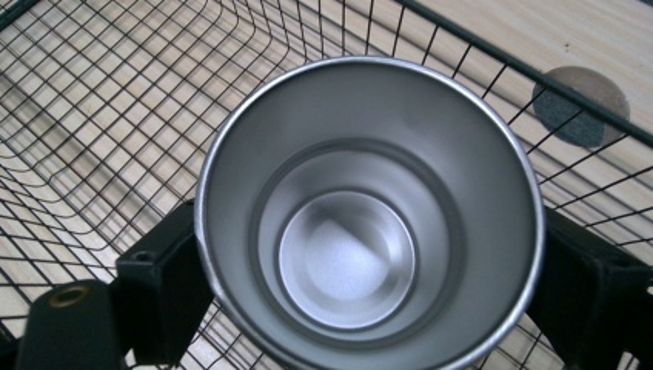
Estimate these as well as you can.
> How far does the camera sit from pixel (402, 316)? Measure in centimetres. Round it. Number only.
10
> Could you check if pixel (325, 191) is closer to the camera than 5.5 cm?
No.
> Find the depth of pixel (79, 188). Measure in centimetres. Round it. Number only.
17
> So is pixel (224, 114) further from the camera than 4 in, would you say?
Yes.
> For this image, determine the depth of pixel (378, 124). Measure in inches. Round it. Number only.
4
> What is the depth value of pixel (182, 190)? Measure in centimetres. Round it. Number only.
17
